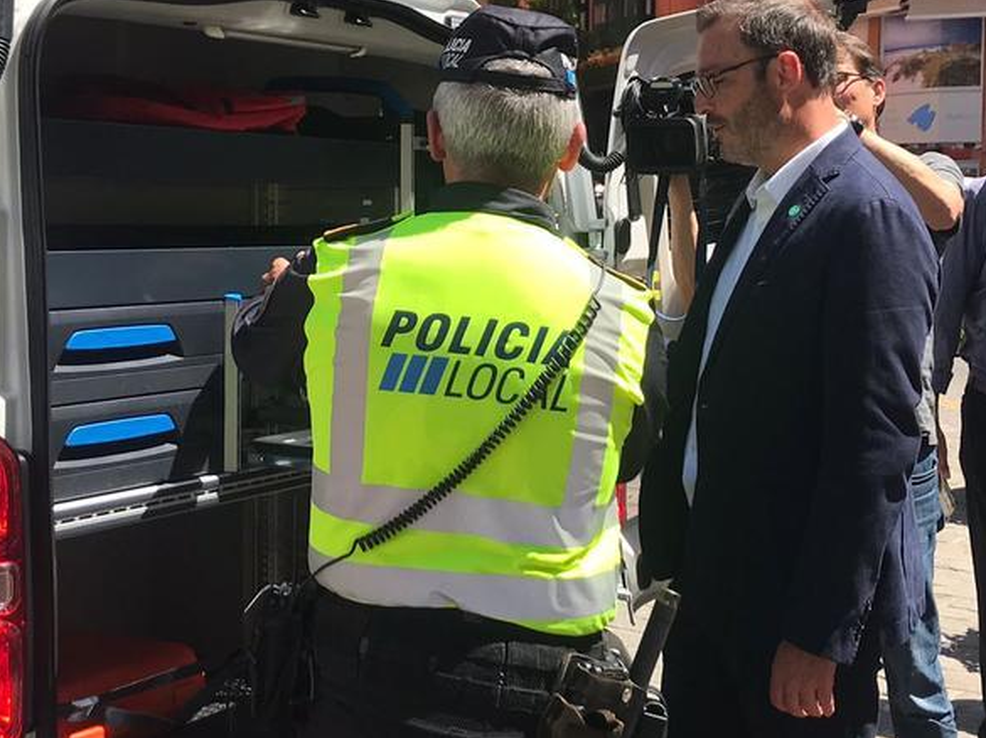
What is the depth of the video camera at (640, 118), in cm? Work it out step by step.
Edges: (589, 158), (712, 157)
Physical size ≈ 26.8 cm
Size in the image = √((712 − 589)² + (158 − 157)²) = 123 px
Focal length ≈ 1500 px
Depth = focal length × physical size / size in the image = 1500 × 26.8 / 123 = 326.8 cm
